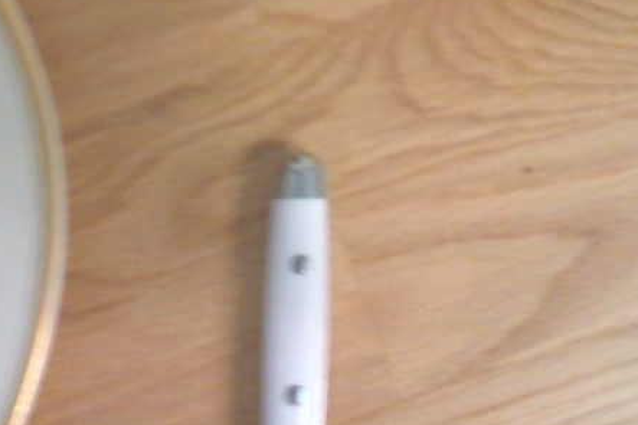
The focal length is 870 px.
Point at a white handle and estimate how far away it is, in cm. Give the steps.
Position in the image: (297, 326)
Edges: (264, 320), (329, 322)
Apparent span = √((329 - 264)² + (322 - 320)²) = 65 px
Physical span ≈ 1.6 cm
Depth = focal length × physical span / apparent span = 870 × 1.6 / 65 = 21.4 cm
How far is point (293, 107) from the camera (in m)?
0.239
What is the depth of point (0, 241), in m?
0.217
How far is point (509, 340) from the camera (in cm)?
23.2
